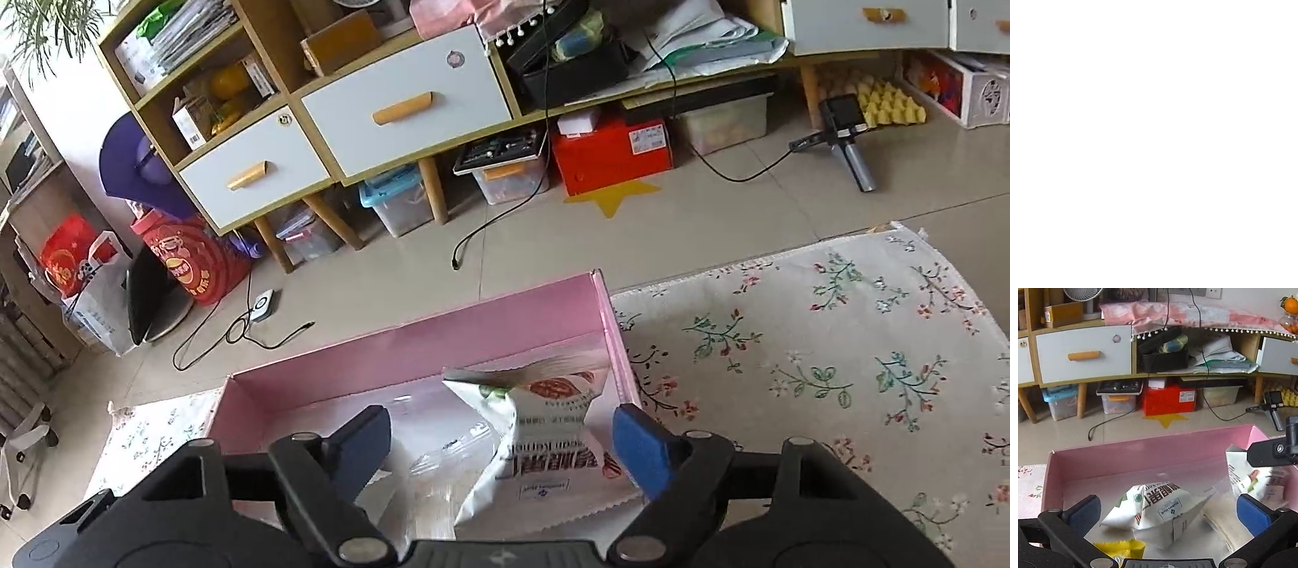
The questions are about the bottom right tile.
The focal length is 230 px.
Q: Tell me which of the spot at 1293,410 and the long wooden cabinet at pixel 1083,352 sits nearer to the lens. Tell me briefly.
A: Going with the long wooden cabinet at pixel 1083,352.
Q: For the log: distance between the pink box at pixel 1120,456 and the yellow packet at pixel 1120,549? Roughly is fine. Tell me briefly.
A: Somewhere around 4 inches.
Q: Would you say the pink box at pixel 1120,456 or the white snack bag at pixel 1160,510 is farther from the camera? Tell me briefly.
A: I think the pink box.
